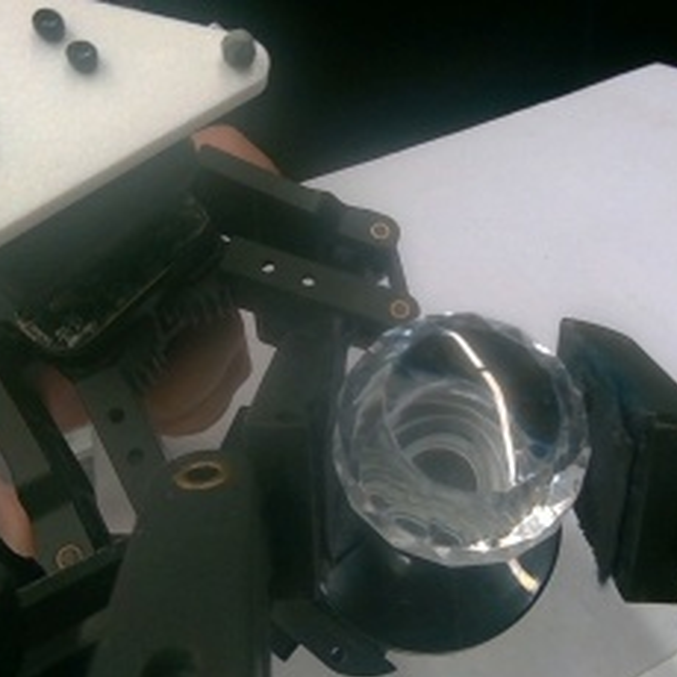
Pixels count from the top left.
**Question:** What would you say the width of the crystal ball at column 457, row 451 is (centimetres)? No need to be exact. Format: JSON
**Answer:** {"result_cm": 3}

